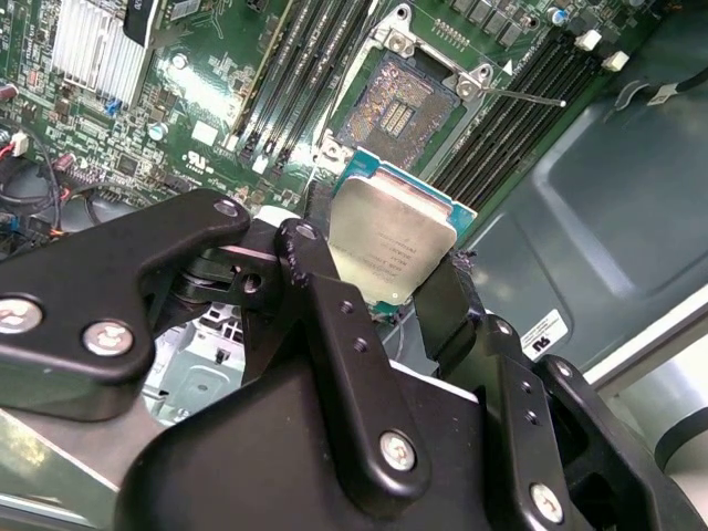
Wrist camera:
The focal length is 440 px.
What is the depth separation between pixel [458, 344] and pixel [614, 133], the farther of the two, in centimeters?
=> 10.7 cm
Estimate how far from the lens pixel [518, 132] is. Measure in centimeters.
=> 26.0 cm
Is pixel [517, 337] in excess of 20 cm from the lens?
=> Nope
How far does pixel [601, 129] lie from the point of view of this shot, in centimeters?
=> 24.3 cm
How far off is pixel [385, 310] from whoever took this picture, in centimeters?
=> 16.4 cm
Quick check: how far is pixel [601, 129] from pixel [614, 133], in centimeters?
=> 1.2 cm
